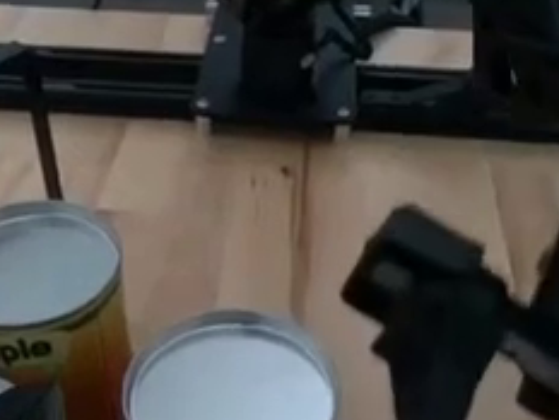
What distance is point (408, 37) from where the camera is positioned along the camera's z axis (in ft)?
2.447

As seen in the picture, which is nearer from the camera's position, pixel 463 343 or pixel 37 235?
pixel 463 343

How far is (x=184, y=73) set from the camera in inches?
26.23

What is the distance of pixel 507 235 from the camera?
1.735 feet

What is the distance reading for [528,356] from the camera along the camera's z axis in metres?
0.271

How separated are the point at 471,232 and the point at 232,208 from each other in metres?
0.163

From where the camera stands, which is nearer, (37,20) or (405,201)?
(405,201)

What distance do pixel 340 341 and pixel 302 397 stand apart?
0.686 ft

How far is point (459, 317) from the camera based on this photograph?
249 millimetres

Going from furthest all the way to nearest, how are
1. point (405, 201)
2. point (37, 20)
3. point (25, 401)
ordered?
point (37, 20)
point (405, 201)
point (25, 401)

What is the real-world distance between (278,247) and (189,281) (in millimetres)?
65

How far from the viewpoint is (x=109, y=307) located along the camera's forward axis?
275 millimetres

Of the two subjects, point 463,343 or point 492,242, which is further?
point 492,242

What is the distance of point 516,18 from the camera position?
0.309m

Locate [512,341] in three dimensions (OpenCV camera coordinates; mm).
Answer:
(81, 46, 269)

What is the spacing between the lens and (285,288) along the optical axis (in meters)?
0.481

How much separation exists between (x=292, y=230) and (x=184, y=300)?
95 millimetres

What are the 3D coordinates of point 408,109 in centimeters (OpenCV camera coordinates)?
(10.0, -7.7, 61.8)

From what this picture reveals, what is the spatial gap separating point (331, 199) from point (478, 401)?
7.59 inches

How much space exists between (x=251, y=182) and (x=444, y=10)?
240.6cm

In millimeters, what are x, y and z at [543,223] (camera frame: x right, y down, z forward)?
(183, 10, 540)

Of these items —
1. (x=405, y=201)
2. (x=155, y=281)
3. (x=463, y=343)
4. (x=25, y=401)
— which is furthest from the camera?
(x=405, y=201)

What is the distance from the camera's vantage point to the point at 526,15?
30.4 centimetres
